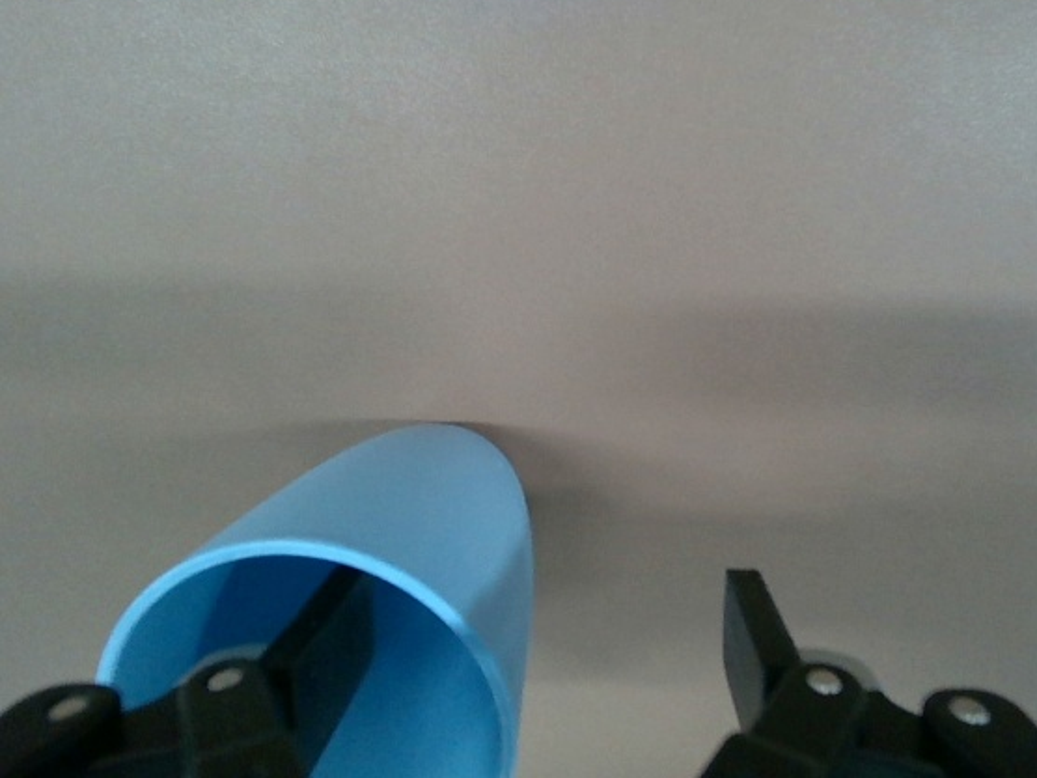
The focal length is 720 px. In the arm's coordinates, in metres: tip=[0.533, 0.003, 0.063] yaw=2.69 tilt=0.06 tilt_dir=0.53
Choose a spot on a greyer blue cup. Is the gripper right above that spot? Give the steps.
Greyer blue cup: pixel (420, 506)
Where the gripper would land: (572, 485)
Gap right in the image ~ -0.029 m
Gap up in the image ~ 0.023 m (as if seen from straight overhead; perspective puts the point's pixel below the landing spot)
Image right, in the arm's axes = (cos(yaw), sin(yaw)) = (cos(2.69), sin(2.69)) = (-0.900, 0.436)
Image up, in the arm's axes = (-sin(yaw), cos(yaw)) = (-0.436, -0.900)
Move = gap right * image right + gap up * image up = -0.029 * (-0.900, 0.436) + 0.023 * (-0.436, -0.900) = (0.016, -0.033) m
Goal = tip + move = (0.533, 0.003) + (0.016, -0.033) = (0.549, -0.030) m
Distance to move = sqrt(0.016**2 + (-0.033)**2) = 0.037 m
Lined up (within 0.02 m)? 0.037 >= 0.02, so no
